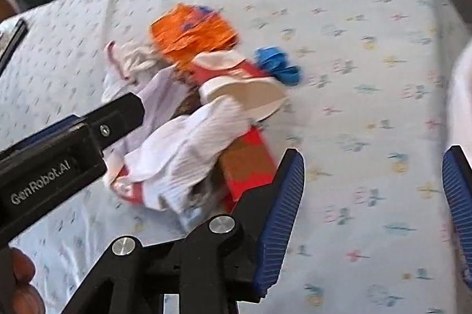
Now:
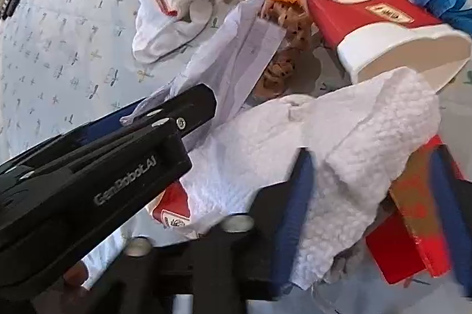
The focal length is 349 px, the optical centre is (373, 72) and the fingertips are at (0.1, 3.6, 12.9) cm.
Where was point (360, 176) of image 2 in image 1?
[200, 143]
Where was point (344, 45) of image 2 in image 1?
[202, 88]
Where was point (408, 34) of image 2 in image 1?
[235, 80]
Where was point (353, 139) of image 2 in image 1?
[198, 128]
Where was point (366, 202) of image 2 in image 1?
[204, 158]
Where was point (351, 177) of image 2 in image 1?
[196, 144]
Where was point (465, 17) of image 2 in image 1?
[285, 73]
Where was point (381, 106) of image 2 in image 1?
[212, 113]
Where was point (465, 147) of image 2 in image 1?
[279, 148]
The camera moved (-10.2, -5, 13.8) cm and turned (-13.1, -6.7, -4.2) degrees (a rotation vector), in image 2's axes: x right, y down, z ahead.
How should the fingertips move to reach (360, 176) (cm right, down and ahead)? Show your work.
Match in image 1: (200, 143)
Lens distortion: too large to triangulate
Depth by eye ≈ 12.4 cm
Right of the camera = (x - centre x) × depth / focal length = (360 - 373) × 12.4 / 349 = -0.5 cm
Down from the camera = (y - centre y) × depth / focal length = (176 - 72) × 12.4 / 349 = 3.7 cm
Offset = (right, down, depth) - fingertips = (-0.5, 3.7, 12.4) - (0.1, 3.6, 12.9) = (-0.6, 0.1, -0.5) cm
Is that point where the fingertips would close? yes
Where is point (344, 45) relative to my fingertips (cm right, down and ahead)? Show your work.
Match in image 1: (202, 88)
Lens distortion: too large to triangulate
Depth by eye ≈ 15.2 cm
Right of the camera = (x - centre x) × depth / focal length = (344 - 373) × 15.2 / 349 = -1.3 cm
Down from the camera = (y - centre y) × depth / focal length = (45 - 72) × 15.2 / 349 = -1.2 cm
Offset = (right, down, depth) - fingertips = (-1.3, -1.2, 15.2) - (0.1, 3.6, 12.9) = (-1.4, -4.8, 2.3) cm
Is that point where the fingertips would close? no
